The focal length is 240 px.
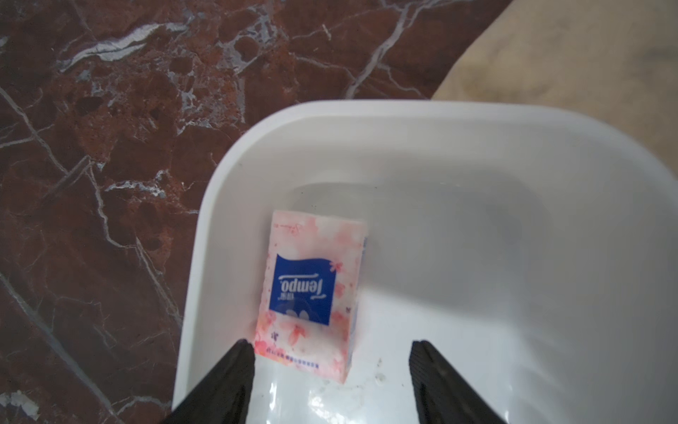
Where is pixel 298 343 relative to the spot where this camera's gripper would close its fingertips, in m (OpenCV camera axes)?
(-0.017, 0.010, 0.024)

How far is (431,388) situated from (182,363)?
0.093 m

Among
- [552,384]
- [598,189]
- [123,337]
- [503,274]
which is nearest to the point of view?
[598,189]

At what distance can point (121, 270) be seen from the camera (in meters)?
0.180

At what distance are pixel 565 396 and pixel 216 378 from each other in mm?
137

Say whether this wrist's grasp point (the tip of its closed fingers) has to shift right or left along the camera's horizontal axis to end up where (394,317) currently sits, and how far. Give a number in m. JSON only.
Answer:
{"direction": "right", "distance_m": 0.036}

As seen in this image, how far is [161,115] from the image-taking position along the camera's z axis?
0.597 feet

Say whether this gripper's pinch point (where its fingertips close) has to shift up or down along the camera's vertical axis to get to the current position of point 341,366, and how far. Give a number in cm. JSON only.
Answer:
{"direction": "down", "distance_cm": 1.9}

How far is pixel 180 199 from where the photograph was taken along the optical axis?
0.175 meters

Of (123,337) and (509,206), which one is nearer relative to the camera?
(509,206)

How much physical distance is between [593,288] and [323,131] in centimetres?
11.8

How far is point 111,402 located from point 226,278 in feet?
0.543

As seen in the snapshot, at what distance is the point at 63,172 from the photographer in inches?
7.73

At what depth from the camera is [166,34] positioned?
0.609 ft

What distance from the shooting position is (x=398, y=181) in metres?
0.141

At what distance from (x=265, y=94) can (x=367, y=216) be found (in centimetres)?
10.7

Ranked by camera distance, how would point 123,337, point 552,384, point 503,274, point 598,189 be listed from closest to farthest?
point 598,189 → point 552,384 → point 503,274 → point 123,337

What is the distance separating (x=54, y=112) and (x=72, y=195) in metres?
0.071

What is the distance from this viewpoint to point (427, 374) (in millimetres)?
81

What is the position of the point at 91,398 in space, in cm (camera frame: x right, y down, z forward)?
(-18.0, 13.0, 17.9)

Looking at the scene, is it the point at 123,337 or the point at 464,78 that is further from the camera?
the point at 123,337

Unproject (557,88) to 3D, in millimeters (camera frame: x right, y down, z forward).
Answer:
(122, -63, 128)

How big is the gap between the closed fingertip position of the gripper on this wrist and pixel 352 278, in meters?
0.031

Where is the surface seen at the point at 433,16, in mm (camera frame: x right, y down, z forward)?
(64, -115, 149)

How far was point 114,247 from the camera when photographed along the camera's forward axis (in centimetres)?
18.3

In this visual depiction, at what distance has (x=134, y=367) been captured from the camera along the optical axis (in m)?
0.174

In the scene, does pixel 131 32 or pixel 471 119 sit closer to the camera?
pixel 471 119
